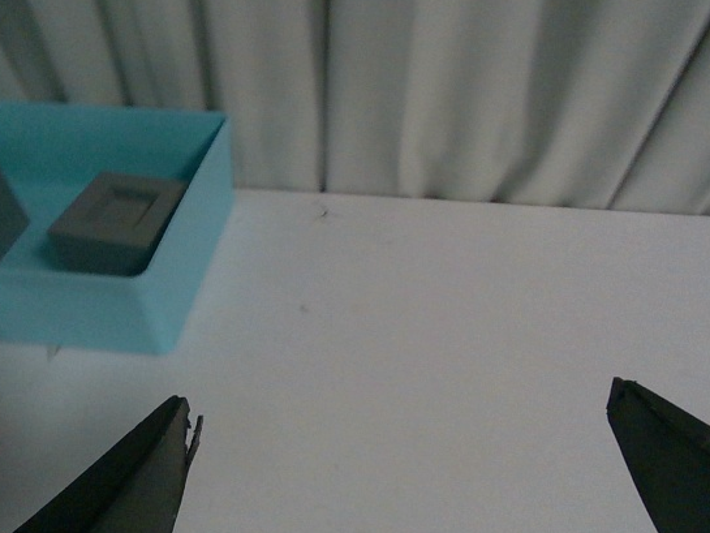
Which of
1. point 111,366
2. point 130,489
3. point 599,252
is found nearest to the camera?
point 130,489

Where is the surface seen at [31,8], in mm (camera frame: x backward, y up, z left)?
(-450, 227, 285)

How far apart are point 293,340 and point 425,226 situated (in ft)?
0.652

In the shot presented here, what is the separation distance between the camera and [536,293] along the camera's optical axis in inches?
19.36

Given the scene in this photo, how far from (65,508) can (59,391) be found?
0.395m

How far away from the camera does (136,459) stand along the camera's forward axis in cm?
7.7

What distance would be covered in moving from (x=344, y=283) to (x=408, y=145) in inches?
6.36

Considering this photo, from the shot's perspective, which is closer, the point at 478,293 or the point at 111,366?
the point at 111,366

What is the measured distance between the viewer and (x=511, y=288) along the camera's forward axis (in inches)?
19.48

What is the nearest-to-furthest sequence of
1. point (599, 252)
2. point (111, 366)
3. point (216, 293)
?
1. point (111, 366)
2. point (216, 293)
3. point (599, 252)

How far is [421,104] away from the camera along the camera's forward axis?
50.8 cm

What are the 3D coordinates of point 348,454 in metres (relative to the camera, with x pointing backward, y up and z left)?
(-0.375, -0.138, 0.005)

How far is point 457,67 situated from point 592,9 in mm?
114

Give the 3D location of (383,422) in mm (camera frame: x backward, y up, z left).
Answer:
(-394, -120, -22)

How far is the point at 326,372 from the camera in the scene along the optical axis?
1.392 ft

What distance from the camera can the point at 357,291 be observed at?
0.488m

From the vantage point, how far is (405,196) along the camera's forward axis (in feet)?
1.940

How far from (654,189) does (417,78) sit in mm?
288

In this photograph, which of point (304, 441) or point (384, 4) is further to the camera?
point (384, 4)

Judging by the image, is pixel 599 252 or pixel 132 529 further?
pixel 599 252

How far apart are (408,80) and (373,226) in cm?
14.9

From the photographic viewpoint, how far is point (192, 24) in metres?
0.466

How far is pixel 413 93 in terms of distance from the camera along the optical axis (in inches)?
19.41
